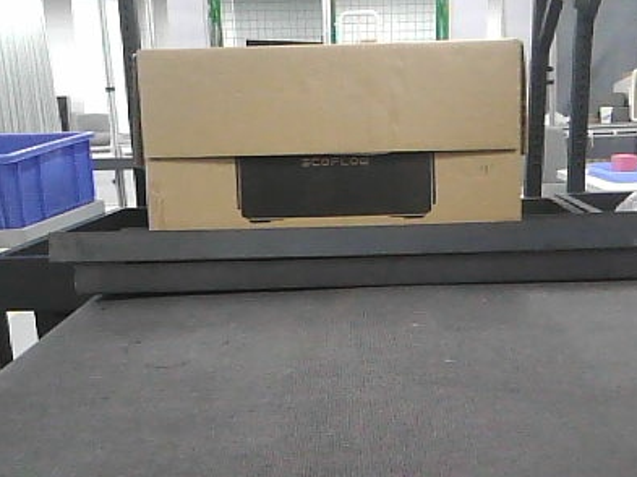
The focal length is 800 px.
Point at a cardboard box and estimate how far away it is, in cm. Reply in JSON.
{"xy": [337, 135], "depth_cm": 95.0}
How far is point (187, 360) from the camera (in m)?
0.742
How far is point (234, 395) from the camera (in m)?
0.654
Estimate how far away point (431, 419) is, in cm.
59.2
